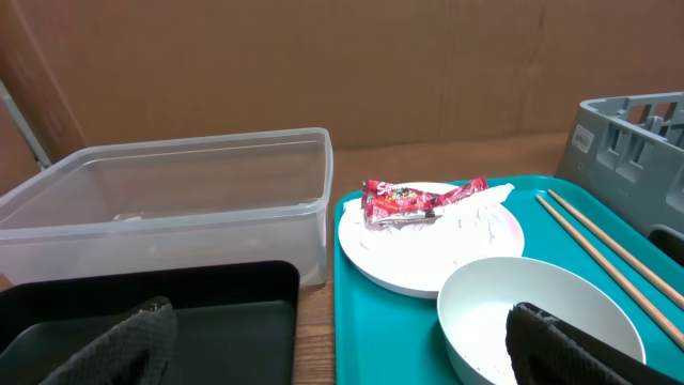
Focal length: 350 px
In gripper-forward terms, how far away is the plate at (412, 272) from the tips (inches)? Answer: 7.2 in from the fingertips.
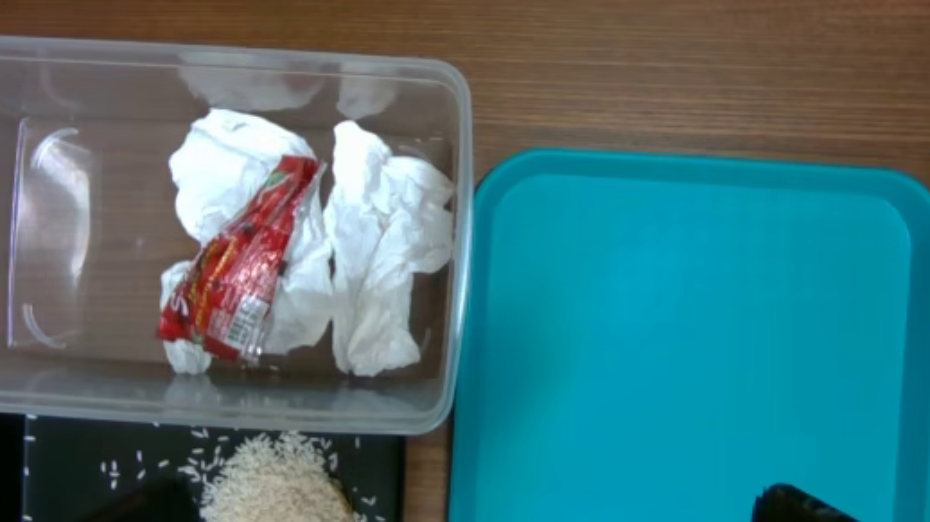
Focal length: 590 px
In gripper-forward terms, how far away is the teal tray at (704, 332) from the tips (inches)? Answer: 10.2 in from the fingertips.
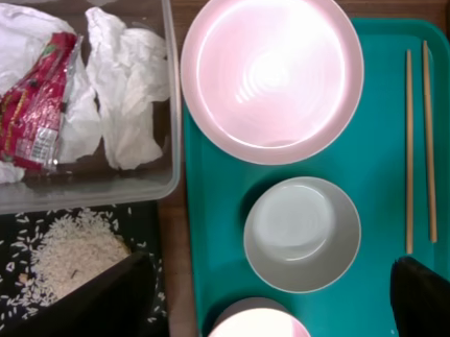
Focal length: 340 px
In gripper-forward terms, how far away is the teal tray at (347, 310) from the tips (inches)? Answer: 8.3 in from the fingertips.
